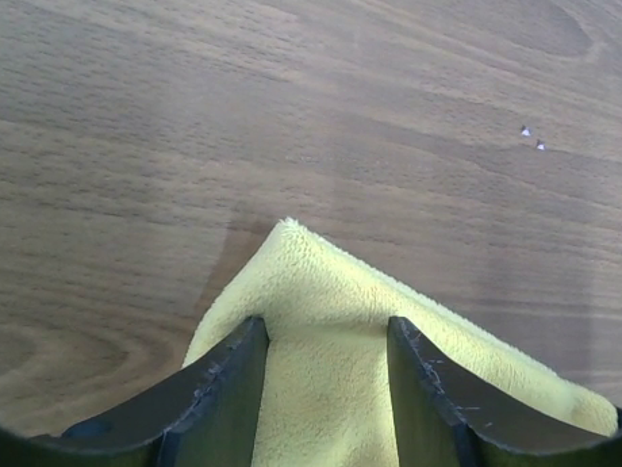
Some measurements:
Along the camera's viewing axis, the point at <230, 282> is 15 cm out.
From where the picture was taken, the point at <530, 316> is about 21 cm away.
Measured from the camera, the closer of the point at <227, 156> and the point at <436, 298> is the point at <227, 156>.
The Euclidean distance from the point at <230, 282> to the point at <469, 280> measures 9 cm.
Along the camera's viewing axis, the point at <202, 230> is 15 cm out.
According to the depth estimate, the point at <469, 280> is 20 cm from the camera.
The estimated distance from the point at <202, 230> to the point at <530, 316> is 14 cm.
